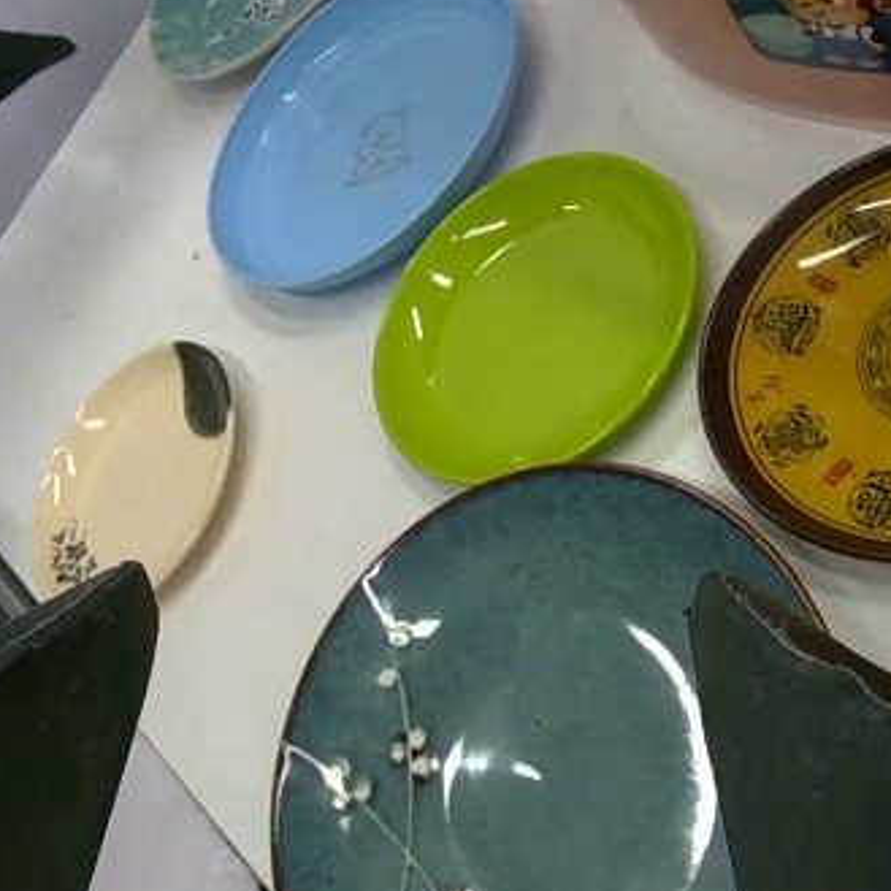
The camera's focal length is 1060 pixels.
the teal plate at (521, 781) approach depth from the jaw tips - 2.5 inches.
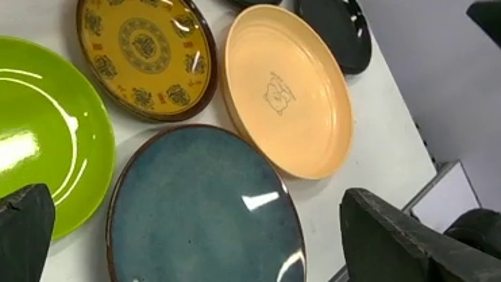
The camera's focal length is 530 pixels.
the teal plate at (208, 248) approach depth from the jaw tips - 5.4 inches.
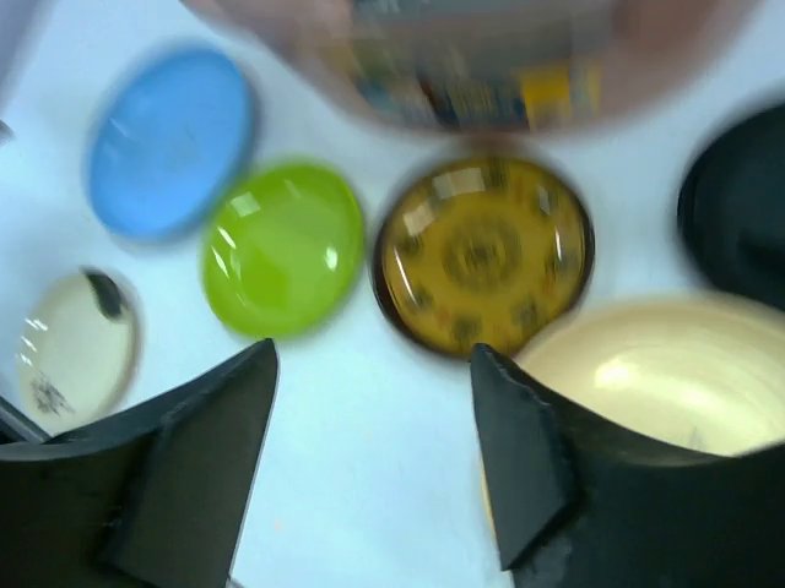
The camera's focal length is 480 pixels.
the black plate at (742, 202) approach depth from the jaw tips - 5.4 inches.
